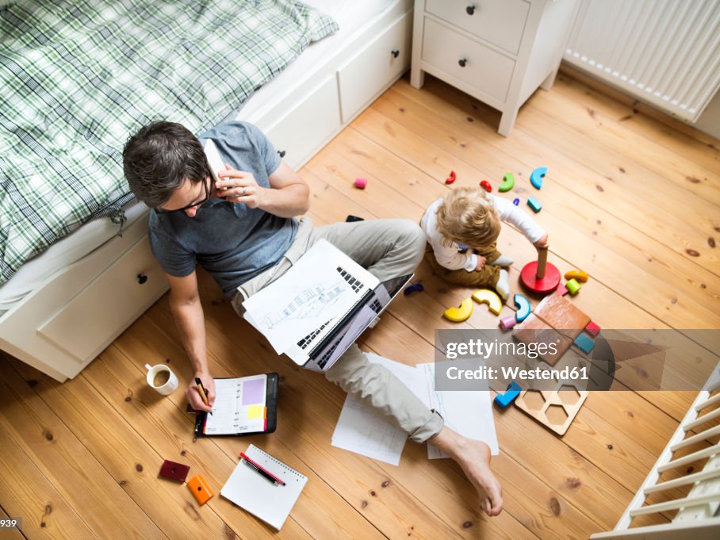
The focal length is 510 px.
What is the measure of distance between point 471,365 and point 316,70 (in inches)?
43.3

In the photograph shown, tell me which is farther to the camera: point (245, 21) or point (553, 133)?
point (553, 133)

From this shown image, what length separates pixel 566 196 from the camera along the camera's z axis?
6.12 feet

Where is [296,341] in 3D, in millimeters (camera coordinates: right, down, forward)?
(-171, 191, 1356)

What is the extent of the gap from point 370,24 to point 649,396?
1541 mm

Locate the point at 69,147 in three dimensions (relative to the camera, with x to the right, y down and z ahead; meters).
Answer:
(-0.80, -0.34, 1.38)

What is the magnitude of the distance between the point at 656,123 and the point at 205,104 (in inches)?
67.9

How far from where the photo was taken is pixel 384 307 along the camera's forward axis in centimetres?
149

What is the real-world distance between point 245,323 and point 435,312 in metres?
0.63

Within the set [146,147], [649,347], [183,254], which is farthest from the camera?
[649,347]

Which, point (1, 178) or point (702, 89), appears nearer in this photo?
point (1, 178)

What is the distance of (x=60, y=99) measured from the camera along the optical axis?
1423mm

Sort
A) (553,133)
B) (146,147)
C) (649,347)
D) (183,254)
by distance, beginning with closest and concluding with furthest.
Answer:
(146,147), (183,254), (649,347), (553,133)

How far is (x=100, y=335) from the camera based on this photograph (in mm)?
1590

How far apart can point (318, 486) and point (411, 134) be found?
1.35 metres

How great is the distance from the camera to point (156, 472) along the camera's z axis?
1.47 meters

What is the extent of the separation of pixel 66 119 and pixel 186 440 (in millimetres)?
988

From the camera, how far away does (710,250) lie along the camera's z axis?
1.74 meters

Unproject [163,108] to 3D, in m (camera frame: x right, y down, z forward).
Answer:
(-0.57, -0.47, 1.46)

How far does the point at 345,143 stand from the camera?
2035mm

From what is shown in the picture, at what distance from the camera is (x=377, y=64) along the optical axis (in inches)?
78.8

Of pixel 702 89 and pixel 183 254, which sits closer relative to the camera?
pixel 183 254

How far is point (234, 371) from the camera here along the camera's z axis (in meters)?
1.60
